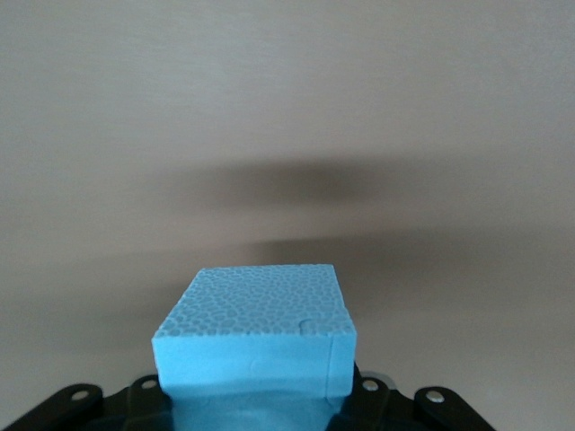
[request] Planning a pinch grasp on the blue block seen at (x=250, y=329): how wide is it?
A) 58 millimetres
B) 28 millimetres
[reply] A
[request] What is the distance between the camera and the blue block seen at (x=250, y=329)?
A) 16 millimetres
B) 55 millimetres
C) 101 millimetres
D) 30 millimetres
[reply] C
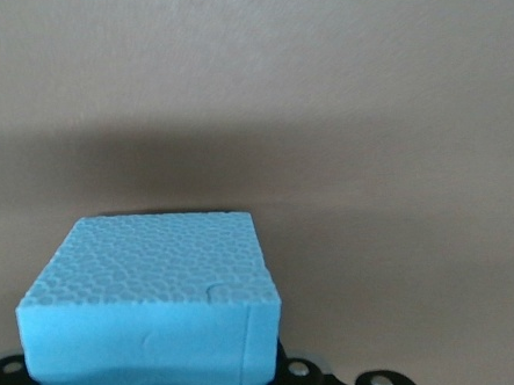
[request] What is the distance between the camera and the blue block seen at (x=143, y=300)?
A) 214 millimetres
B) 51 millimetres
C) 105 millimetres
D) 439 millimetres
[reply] C
